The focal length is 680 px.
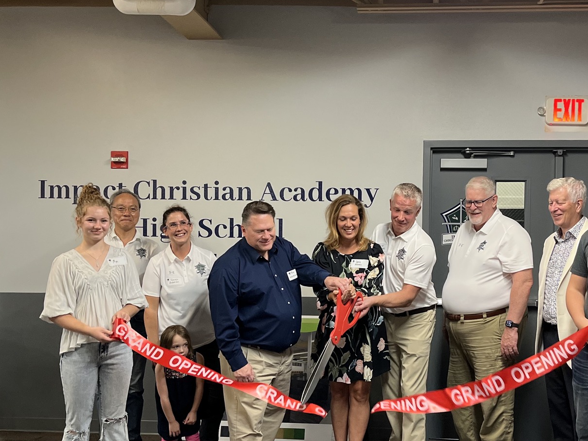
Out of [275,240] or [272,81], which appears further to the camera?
[272,81]

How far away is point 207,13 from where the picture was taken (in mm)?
5124

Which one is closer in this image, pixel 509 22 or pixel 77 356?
pixel 77 356

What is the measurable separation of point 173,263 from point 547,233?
2.64 metres

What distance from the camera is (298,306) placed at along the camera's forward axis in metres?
3.86

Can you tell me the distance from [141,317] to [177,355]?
0.83 m

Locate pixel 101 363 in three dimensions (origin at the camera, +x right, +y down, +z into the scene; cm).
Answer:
(-98, 74, 359)

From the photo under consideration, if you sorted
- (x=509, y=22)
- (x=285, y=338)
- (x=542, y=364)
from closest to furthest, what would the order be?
(x=542, y=364) → (x=285, y=338) → (x=509, y=22)

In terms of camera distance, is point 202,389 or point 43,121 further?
point 43,121

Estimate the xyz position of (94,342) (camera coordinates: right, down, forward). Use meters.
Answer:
(-1.00, 0.62, 3.54)

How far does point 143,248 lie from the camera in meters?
4.89

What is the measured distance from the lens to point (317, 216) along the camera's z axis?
5.06 m

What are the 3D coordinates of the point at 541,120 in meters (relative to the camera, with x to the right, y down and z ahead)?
(1.79, -0.72, 4.82)

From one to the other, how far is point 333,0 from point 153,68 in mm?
1442

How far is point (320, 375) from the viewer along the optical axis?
4068 millimetres

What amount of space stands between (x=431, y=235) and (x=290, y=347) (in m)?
1.63

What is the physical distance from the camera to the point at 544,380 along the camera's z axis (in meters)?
4.53

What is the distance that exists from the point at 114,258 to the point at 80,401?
2.41 feet

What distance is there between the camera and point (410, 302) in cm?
389

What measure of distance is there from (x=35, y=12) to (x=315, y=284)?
10.6 ft

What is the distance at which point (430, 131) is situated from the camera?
4949 mm

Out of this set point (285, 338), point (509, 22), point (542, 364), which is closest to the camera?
point (542, 364)

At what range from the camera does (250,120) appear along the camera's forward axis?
5171mm
